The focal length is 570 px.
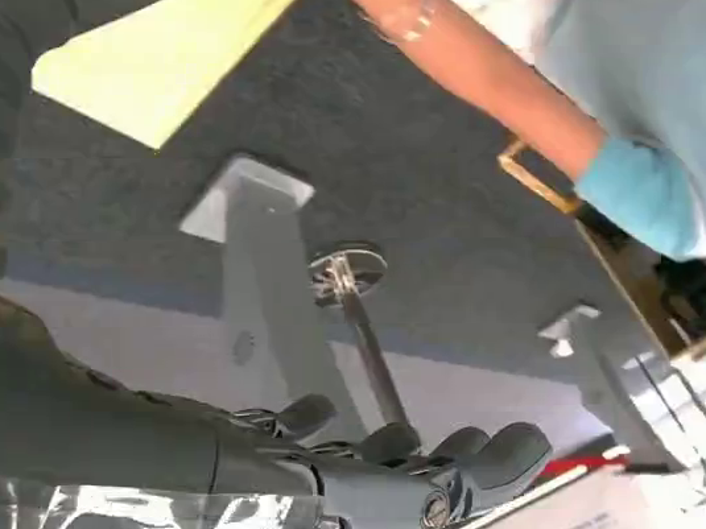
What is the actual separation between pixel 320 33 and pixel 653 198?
1.048 m

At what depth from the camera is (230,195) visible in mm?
1679

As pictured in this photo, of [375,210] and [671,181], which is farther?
[375,210]

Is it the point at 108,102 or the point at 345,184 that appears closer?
the point at 108,102

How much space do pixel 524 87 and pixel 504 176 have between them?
1.552 meters

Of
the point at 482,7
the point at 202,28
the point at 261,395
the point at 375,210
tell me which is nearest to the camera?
the point at 202,28

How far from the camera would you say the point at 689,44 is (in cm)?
57.0

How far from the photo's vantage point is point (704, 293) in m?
1.755

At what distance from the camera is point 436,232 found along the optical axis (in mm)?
2211

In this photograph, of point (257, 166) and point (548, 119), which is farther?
point (257, 166)

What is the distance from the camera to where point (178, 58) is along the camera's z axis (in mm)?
527

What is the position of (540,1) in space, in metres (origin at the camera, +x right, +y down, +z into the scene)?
(0.255, -0.356, 0.768)

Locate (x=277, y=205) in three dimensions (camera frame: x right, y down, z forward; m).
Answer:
(-0.218, -0.175, 1.730)

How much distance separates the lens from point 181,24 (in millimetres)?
504

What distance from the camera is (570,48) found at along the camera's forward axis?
0.744 m

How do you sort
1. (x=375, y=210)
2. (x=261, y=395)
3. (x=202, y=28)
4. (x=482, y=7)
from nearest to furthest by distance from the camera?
(x=202, y=28), (x=482, y=7), (x=261, y=395), (x=375, y=210)

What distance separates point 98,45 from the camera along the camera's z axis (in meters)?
0.498

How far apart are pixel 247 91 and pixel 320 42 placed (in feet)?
0.717

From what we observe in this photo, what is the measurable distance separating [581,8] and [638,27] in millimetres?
107

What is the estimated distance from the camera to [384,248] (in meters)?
2.184

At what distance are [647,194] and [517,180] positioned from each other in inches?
62.39

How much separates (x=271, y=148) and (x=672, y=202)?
123.5 cm

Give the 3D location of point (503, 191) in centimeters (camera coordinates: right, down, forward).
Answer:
(57.6, -27.5, 214.7)
